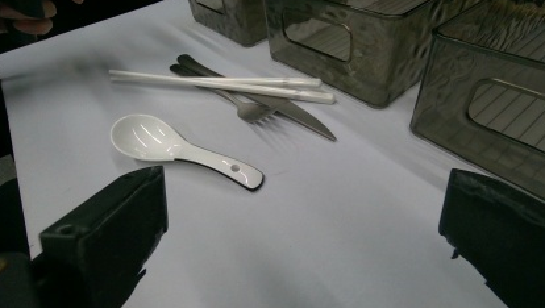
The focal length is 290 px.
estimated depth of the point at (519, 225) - 2.5 in
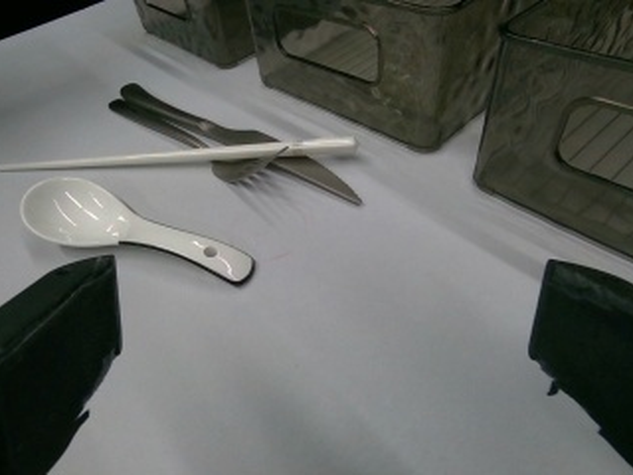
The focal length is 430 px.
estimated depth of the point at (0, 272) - 8.5 in
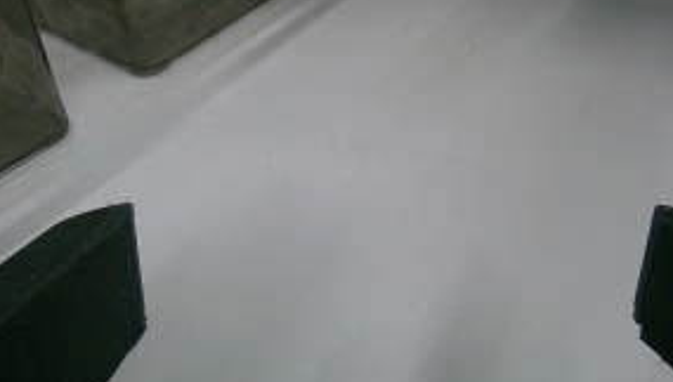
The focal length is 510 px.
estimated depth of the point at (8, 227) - 6.9 in
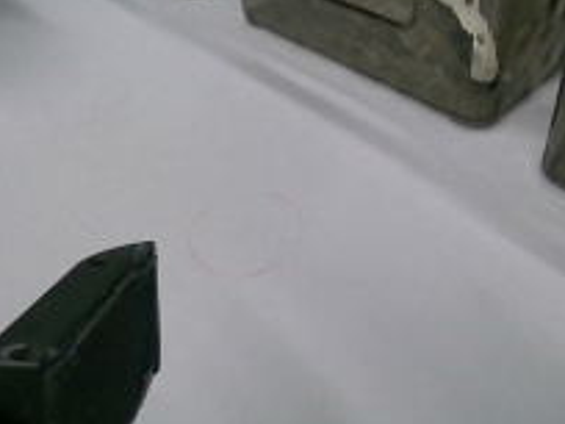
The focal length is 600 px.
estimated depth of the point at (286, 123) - 9.7 in
